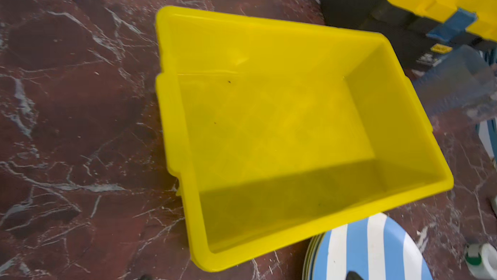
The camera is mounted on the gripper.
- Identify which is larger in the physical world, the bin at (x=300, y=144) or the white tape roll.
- The bin
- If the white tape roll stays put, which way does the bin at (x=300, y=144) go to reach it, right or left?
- Right
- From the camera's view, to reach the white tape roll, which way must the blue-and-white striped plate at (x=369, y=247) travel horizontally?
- Right
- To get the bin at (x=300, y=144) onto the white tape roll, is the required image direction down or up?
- Down
